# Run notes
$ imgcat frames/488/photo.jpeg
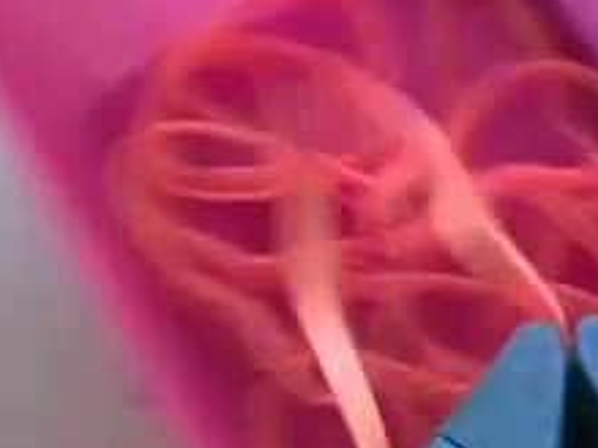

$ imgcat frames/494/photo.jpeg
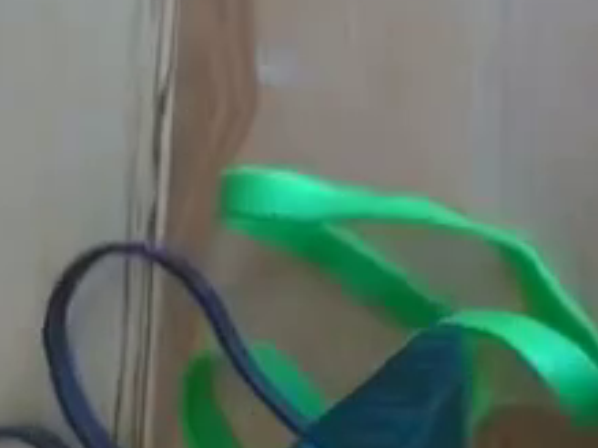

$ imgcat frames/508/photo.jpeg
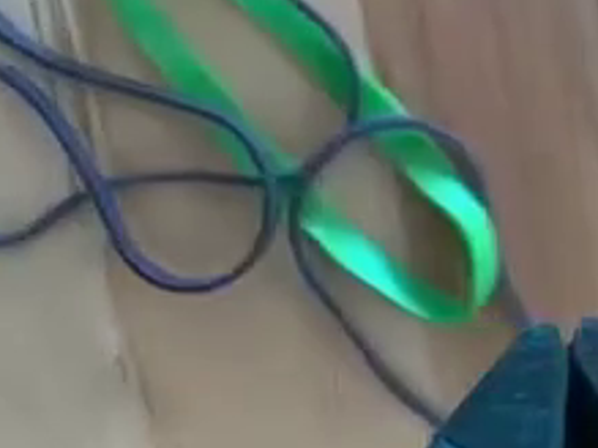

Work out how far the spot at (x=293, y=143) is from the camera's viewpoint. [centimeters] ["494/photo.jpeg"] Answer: 12.9
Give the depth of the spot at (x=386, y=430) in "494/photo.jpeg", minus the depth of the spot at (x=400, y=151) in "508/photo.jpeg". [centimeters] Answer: -6.4
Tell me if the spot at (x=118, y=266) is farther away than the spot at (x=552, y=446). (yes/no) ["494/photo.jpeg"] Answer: yes
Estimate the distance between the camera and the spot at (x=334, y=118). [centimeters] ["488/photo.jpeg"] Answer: 20.3
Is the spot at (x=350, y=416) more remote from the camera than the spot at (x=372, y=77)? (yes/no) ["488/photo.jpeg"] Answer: no
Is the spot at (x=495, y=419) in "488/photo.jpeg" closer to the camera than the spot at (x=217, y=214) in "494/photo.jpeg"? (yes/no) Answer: yes
